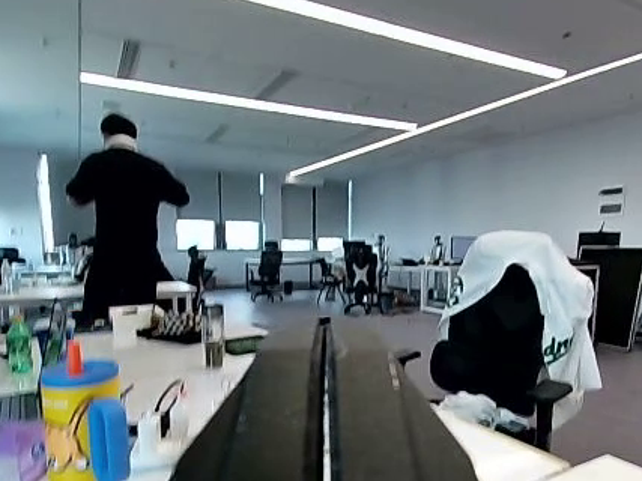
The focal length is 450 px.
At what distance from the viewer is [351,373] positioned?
0.232 ft

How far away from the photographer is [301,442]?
5.9cm

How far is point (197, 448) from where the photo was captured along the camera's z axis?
0.060m

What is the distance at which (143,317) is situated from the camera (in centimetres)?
169.4

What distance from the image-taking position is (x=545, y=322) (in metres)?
1.555

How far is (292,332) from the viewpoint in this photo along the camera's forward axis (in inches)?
3.30

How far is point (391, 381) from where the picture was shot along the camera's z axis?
6.9cm

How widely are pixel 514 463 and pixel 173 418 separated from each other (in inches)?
21.94

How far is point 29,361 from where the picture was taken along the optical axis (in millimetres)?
1189

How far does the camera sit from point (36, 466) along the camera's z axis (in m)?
0.639

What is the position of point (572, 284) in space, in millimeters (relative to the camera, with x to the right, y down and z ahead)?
(854, 153, 1547)

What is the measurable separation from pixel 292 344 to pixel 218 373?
1.159 m

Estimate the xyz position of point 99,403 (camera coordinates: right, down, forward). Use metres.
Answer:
(-0.245, 0.181, 0.486)

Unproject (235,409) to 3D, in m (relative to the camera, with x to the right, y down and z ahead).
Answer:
(-0.013, 0.025, 0.065)
